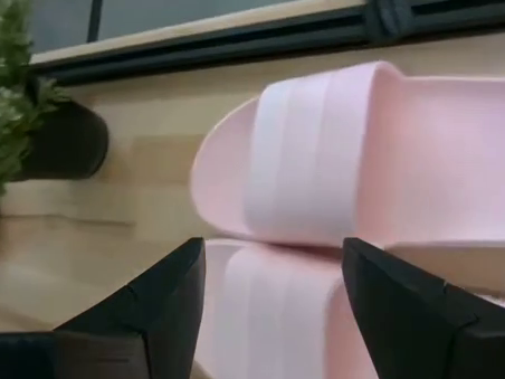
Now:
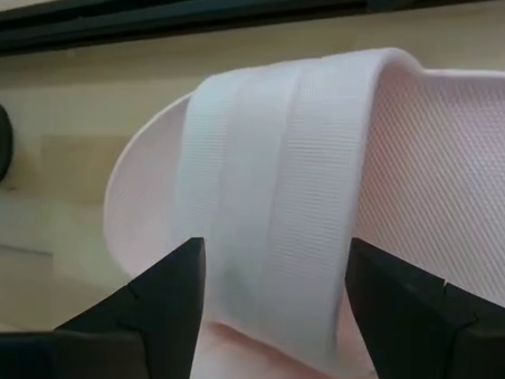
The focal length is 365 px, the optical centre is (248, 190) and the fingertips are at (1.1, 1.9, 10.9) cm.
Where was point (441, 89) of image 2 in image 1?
[415, 88]
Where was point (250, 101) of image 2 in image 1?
[298, 97]
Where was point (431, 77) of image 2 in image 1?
[409, 81]
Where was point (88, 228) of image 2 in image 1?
[169, 202]
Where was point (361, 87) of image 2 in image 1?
[365, 86]
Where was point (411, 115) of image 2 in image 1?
[398, 105]
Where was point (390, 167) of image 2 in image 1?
[387, 141]
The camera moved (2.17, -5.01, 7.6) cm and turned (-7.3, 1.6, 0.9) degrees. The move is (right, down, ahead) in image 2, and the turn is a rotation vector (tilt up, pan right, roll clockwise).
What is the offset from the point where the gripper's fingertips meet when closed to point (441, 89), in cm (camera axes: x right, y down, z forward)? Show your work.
Same point in image 1: (415, 88)
Lens distortion: small
With the camera's turn undone = (415, 88) rotated by (7.3, -1.6, -0.9) degrees = (408, 35)
Disparity in y = 35 − 89 = -54 px
Pixels from centre = 35 − 190 = -155 px
Depth = (focal length × move down − pixels from centre × move ahead) / disparity = (365 × (-5.01) − (-155) × 7.6) / (-54) = (-1828.65 − (-1178)) / (-54) = -650.65 / (-54) = 12.0 cm
Right of the camera = (x − centre x) × depth / focal length = (441 − 248) × 12.0 / 365 = 6.3 cm
Down from the camera = (y − centre y) × depth / focal length = (89 − 190) × 12.0 / 365 = -3.3 cm
From the fingertips = (right, down, depth) − fingertips = (6.3, -3.3, 12.0) − (1.1, 1.9, 10.9) = (5.2, -5.2, 1.1) cm
Between the fingers? no
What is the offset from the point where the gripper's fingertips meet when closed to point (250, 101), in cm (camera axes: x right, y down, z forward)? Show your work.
Same point in image 1: (298, 97)
Lens distortion: small
With the camera's turn undone = (298, 97) rotated by (7.3, -1.6, -0.9) degrees = (288, 45)
Disparity in y = 45 − 101 = -56 px
Pixels from centre = 45 − 190 = -145 px
Depth = (focal length × move down − pixels from centre × move ahead) / disparity = (365 × (-5.01) − (-145) × 7.6) / (-56) = (-1828.65 − (-1102)) / (-56) = -726.65 / (-56) = 13.0 cm
Right of the camera = (x − centre x) × depth / focal length = (250 − 248) × 13.0 / 365 = 0.1 cm
Down from the camera = (y − centre y) × depth / focal length = (101 − 190) × 13.0 / 365 = -3.2 cm
From the fingertips = (right, down, depth) − fingertips = (0.1, -3.2, 13.0) − (1.1, 1.9, 10.9) = (-1.0, -5.1, 2.1) cm
Between the fingers? no
